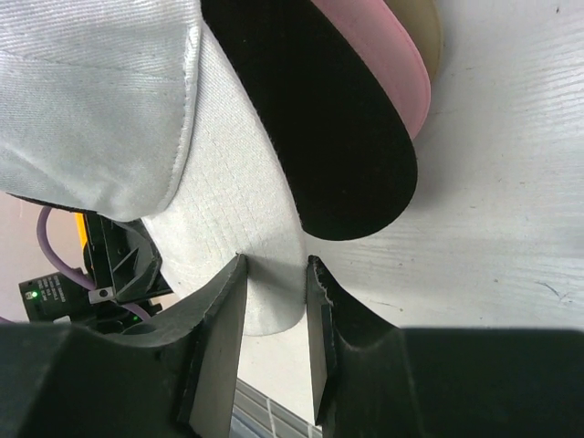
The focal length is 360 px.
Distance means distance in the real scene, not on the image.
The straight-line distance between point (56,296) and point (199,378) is 0.328 m.
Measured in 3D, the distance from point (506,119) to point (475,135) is 0.017 m.
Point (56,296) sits 0.329 m from the camera.
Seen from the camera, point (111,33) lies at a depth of 0.106 m.
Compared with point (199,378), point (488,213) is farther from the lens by 0.133 m.
